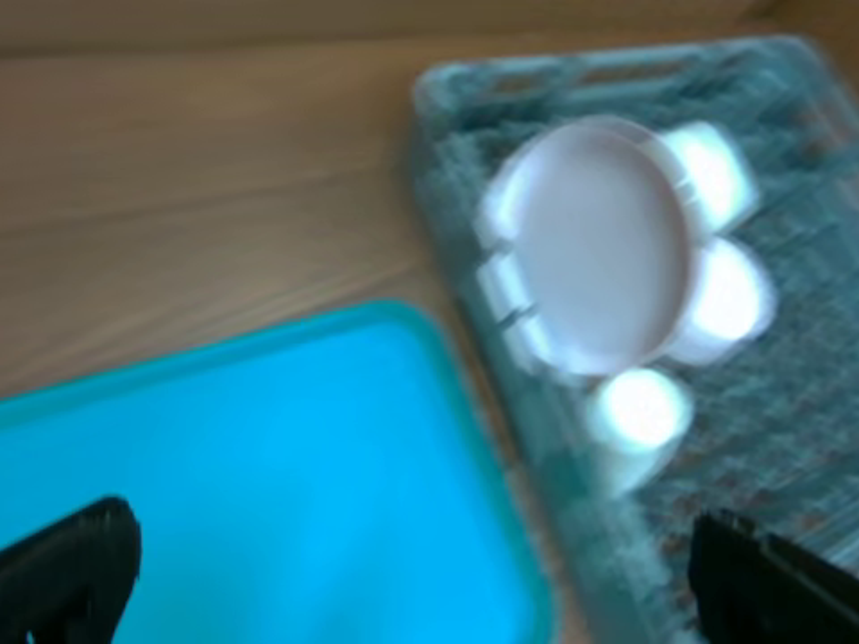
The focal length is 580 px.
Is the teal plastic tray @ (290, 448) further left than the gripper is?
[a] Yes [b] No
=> [a]
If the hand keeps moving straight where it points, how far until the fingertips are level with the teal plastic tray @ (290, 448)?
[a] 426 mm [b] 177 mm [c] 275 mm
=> [c]
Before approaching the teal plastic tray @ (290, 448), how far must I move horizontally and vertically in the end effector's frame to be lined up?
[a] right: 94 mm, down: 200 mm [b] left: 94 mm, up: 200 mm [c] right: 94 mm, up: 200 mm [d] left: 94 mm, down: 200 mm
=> [d]
